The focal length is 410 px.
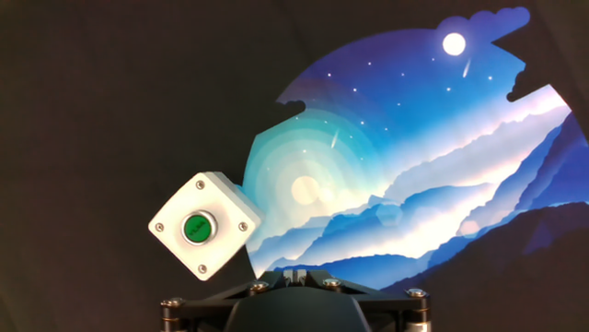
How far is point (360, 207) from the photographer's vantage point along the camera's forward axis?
43.2 centimetres

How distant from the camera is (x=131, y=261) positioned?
0.444 m

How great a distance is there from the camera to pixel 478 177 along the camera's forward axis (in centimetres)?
42.6

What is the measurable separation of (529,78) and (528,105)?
0.027 metres

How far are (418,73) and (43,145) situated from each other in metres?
0.402

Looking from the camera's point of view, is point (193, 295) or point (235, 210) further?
point (193, 295)

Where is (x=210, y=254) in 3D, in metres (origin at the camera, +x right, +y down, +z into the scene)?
(-0.077, 0.072, 0.366)

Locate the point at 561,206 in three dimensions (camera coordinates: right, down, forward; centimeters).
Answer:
(26.8, 3.5, 42.3)

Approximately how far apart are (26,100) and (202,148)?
19.7 centimetres

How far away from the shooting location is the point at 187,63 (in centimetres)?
43.7

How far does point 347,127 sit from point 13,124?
357 mm

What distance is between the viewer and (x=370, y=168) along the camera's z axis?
0.431 m

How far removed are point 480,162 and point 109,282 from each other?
408 mm

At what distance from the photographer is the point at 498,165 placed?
0.425 metres

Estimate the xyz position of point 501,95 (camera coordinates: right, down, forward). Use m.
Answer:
(0.206, -0.077, 0.424)

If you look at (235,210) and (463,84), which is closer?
(235,210)

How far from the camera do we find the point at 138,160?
0.441m

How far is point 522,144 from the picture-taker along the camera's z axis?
424mm

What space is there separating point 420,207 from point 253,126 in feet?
0.631

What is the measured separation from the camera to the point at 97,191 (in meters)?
0.444
